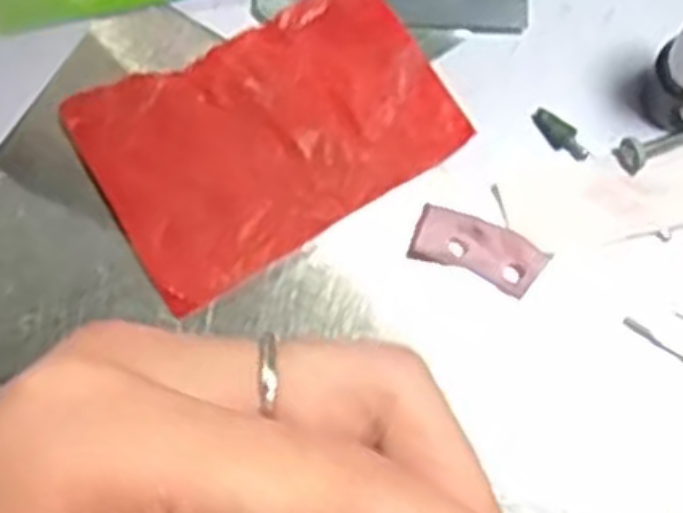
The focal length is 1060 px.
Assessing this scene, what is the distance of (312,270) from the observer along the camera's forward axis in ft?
0.814

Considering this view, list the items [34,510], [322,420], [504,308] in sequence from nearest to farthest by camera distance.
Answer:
[34,510] < [322,420] < [504,308]

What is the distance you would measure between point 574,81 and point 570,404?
0.261 ft

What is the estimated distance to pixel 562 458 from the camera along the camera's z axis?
0.238 metres

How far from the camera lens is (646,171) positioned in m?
0.250

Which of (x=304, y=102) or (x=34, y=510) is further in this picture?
(x=304, y=102)

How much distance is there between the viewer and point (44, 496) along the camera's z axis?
14.8cm

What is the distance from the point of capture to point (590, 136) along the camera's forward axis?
0.254 metres

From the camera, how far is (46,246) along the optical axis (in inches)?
9.83

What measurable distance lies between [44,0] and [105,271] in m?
0.071

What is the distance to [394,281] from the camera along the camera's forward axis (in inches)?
9.75

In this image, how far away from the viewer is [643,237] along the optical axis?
0.812ft

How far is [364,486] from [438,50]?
5.32 inches

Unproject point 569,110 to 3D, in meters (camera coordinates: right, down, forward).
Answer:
(0.056, -0.036, 0.257)

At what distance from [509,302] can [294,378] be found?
0.081 m

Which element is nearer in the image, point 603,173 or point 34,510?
point 34,510

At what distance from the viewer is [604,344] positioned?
242 millimetres

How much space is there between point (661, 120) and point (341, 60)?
80mm

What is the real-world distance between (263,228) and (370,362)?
76 mm

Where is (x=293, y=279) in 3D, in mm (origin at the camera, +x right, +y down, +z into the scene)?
(-11, 5, 247)

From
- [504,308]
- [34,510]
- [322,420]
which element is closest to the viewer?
[34,510]

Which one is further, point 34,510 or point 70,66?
point 70,66

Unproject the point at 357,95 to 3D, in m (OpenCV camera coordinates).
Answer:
(0.004, -0.039, 0.257)
